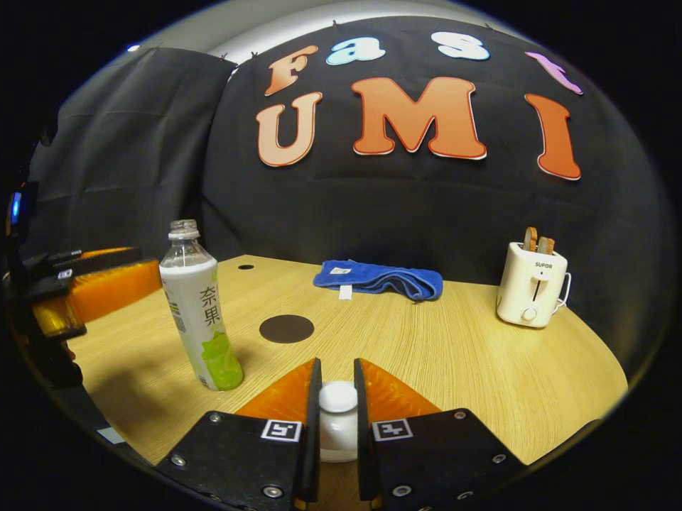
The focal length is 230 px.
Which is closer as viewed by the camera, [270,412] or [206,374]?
[270,412]

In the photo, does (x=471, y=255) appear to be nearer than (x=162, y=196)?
Yes

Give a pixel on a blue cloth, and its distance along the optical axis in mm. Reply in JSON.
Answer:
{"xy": [379, 277], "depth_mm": 501}

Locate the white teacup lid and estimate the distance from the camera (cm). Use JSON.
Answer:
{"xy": [337, 398], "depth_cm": 9.7}

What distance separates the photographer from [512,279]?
0.301 m

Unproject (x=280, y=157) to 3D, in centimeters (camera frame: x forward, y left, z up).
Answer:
(64.0, 18.8, 35.5)

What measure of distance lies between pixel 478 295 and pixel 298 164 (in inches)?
24.88

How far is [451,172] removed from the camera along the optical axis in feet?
1.449

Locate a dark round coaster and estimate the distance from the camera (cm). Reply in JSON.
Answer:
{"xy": [285, 328], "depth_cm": 34.4}

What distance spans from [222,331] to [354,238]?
1.581ft

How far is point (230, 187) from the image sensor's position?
774 millimetres

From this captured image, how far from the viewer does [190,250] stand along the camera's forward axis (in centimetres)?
15.2

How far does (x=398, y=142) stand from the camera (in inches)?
18.90

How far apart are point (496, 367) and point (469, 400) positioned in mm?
78

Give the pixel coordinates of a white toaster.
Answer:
(531,284)

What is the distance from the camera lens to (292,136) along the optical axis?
0.602m

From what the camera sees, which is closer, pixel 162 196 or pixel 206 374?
pixel 206 374

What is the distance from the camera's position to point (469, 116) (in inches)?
14.23

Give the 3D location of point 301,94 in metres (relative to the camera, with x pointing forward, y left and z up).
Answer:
(0.537, 0.121, 0.589)

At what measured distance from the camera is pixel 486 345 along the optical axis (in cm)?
26.0

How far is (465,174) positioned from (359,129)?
30.1 centimetres
